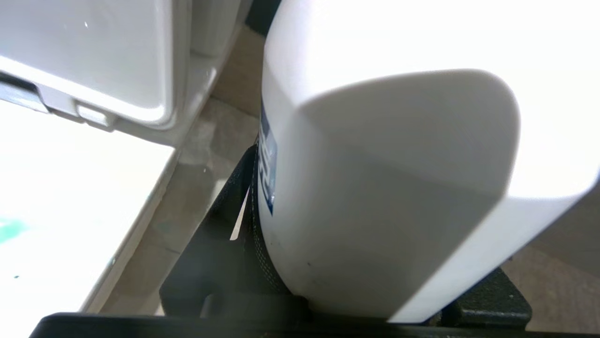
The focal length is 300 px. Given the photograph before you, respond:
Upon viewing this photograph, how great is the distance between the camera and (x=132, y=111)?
0.20 metres

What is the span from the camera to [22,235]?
19.3cm

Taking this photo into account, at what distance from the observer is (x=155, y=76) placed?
17.8 centimetres

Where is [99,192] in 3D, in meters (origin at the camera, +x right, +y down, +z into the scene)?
(-0.145, 0.017, 0.215)

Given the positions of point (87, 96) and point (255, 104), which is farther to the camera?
point (255, 104)

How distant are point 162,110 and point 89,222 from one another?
0.311 ft

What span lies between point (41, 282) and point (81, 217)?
44 millimetres

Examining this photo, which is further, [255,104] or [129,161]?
[255,104]

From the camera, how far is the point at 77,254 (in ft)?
0.66

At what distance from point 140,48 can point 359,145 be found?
0.17m

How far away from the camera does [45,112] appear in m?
0.22

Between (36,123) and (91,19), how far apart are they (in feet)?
0.36

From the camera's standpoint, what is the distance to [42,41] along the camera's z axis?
16.9cm

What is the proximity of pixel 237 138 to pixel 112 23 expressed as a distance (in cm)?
57.8

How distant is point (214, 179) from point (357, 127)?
662 mm

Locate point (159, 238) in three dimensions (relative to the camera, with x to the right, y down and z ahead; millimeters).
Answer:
(-279, 139, 594)

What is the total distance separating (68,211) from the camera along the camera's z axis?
0.673ft

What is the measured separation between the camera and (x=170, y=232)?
0.61 metres

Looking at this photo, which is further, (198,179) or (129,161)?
(198,179)

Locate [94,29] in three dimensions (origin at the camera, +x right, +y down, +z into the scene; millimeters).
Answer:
(-109, -73, 158)

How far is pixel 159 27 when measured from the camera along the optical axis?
15.0cm
